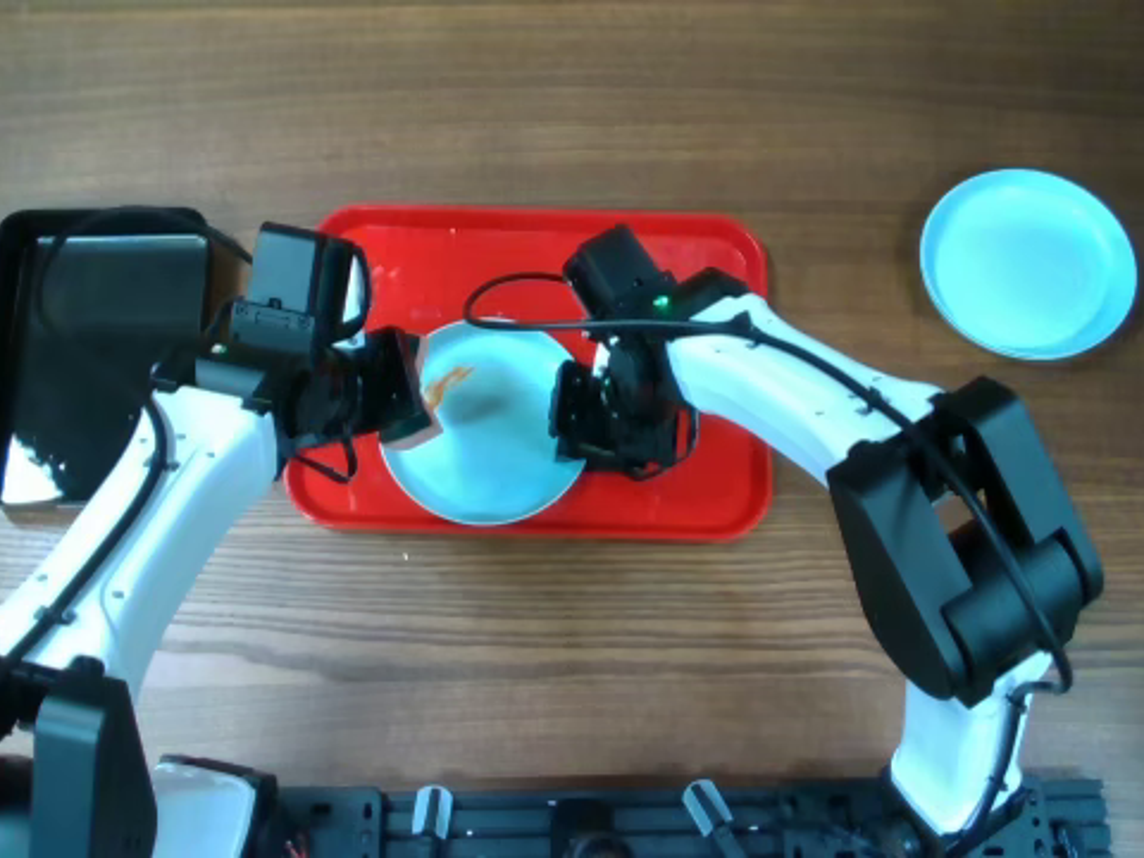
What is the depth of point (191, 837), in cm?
60.1
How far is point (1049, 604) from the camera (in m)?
0.493
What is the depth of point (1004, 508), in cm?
51.8
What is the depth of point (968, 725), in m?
0.553
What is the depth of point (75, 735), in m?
0.406
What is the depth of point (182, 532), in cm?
49.8
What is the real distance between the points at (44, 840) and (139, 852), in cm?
5.5
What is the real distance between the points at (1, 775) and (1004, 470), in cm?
45.1
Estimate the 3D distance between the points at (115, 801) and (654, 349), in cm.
38.6
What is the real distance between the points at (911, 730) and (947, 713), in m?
0.079
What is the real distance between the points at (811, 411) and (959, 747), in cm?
20.3
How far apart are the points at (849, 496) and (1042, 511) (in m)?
0.092
